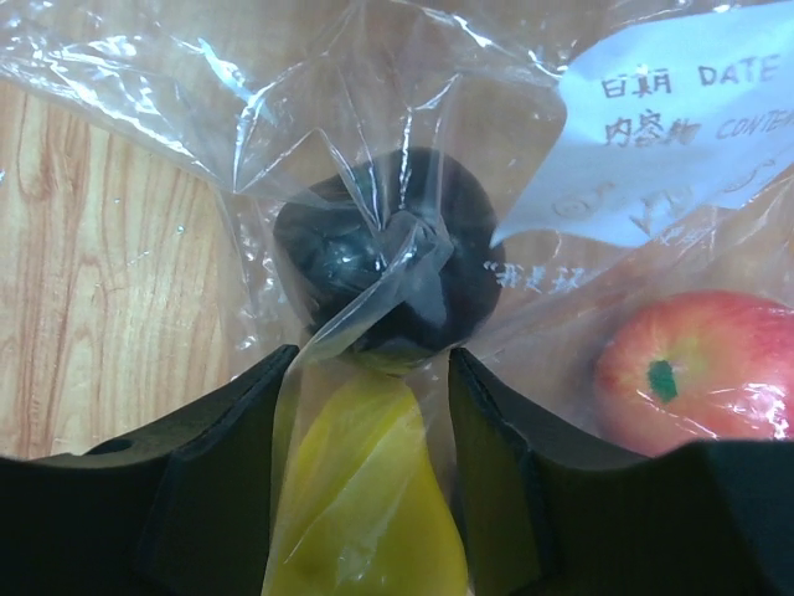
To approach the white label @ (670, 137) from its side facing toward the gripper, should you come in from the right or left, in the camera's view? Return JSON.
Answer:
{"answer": "left"}
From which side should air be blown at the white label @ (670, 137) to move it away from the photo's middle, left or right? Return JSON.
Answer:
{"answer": "left"}
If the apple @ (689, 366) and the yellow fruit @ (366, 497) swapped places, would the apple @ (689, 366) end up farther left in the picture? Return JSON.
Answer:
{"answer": "yes"}
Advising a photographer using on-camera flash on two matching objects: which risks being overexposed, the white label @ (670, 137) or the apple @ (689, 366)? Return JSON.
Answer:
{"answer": "the white label"}
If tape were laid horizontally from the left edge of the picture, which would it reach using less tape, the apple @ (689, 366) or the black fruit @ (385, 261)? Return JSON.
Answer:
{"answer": "the black fruit"}
